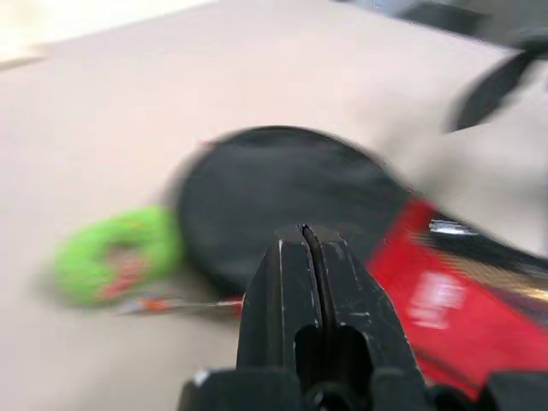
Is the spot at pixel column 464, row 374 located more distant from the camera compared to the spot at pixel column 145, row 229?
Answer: no
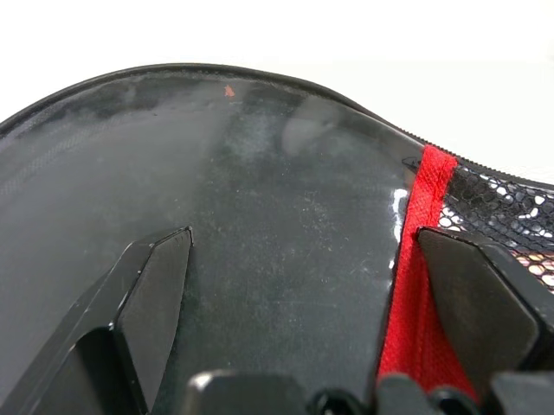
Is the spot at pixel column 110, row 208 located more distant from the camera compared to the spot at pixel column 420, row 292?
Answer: yes
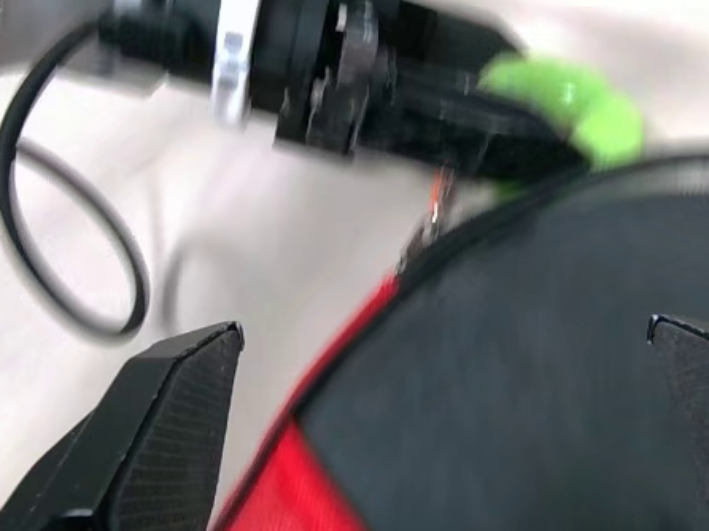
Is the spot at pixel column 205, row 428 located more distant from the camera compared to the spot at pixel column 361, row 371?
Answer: no
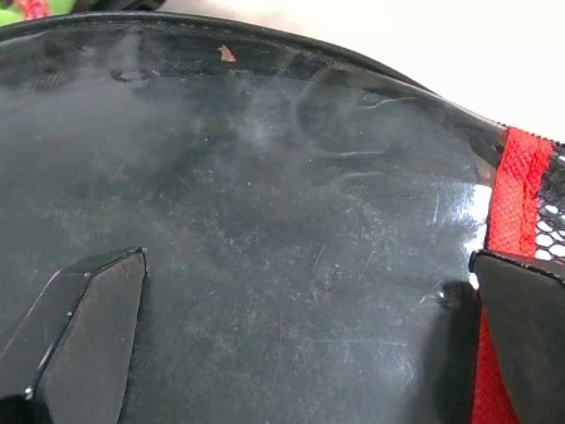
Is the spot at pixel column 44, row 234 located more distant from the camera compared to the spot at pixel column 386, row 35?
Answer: no
